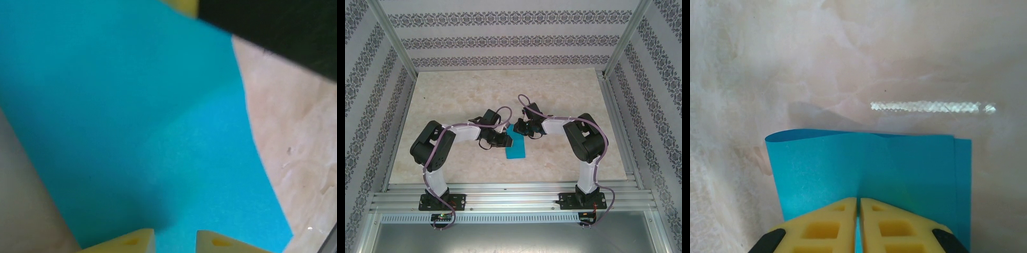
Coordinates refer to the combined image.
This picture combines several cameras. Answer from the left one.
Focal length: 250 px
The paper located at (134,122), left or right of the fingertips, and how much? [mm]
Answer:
left: 15
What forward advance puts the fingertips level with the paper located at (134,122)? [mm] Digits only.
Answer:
15
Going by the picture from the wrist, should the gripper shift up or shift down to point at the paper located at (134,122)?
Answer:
up
